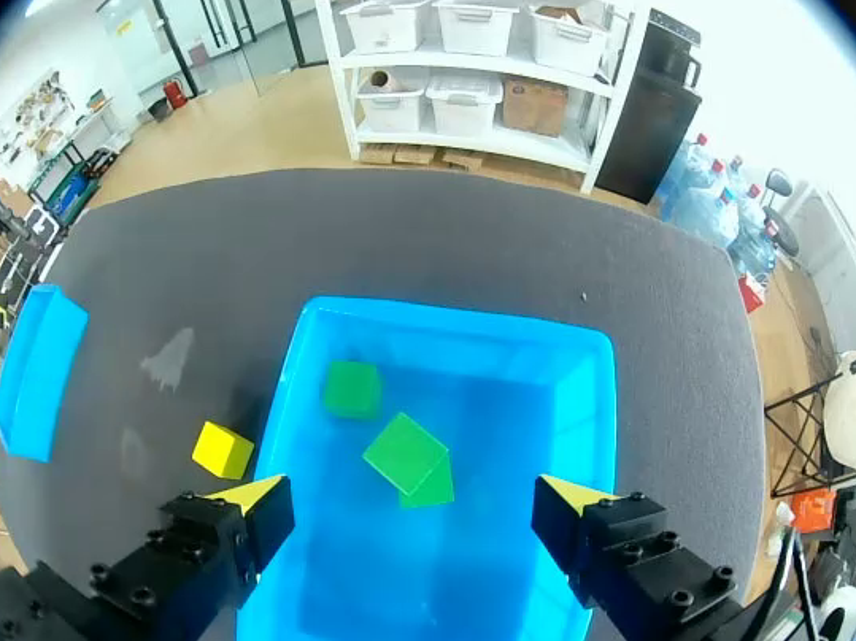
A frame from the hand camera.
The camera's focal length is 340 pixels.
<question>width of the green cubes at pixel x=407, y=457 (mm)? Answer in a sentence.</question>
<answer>The real-world width of the green cubes at pixel x=407, y=457 is close to 30 millimetres.</answer>
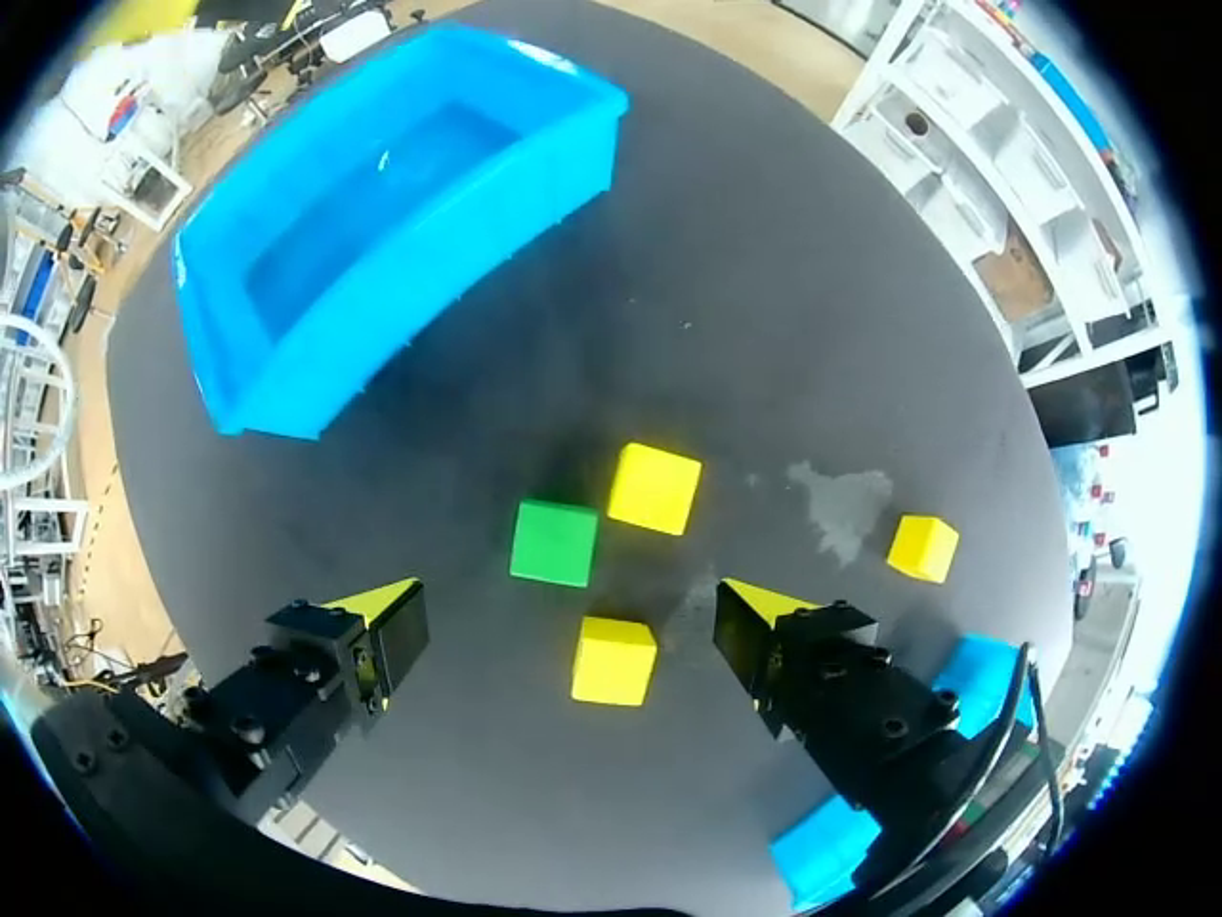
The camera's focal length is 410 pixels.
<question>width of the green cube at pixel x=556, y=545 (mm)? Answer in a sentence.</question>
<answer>The real-world width of the green cube at pixel x=556, y=545 is close to 31 millimetres.</answer>
